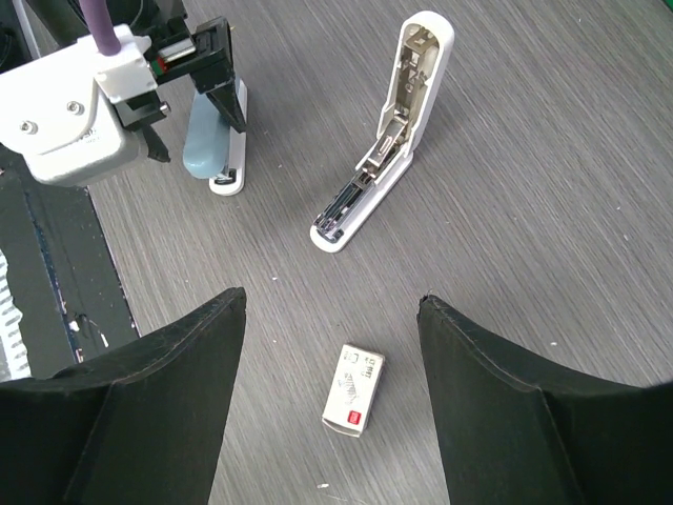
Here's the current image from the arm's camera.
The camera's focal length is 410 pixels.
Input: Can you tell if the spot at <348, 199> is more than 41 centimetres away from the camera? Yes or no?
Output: no
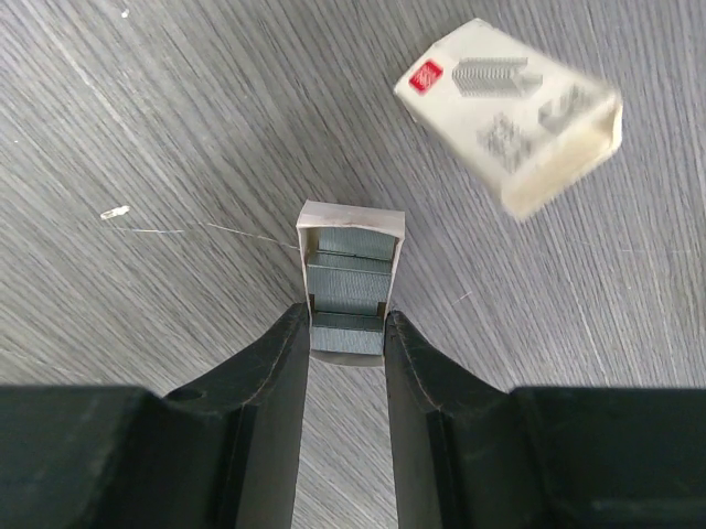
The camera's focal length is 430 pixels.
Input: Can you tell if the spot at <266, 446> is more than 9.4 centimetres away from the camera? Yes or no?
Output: no
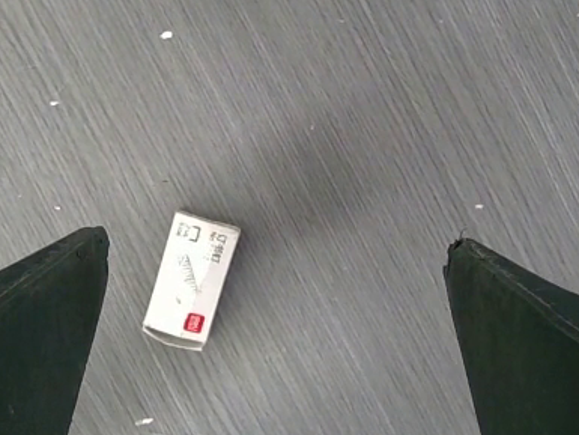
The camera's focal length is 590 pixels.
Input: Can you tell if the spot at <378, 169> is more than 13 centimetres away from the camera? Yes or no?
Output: yes
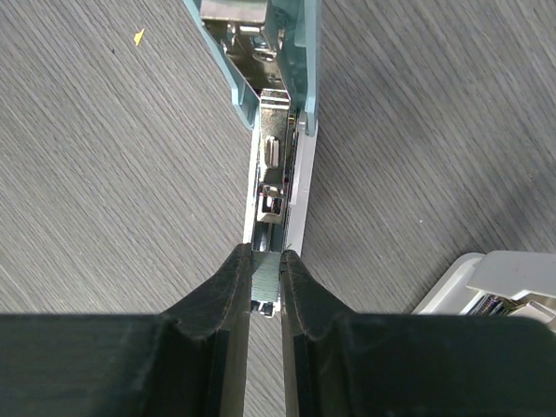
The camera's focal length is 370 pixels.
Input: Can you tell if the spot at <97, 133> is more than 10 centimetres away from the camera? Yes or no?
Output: yes
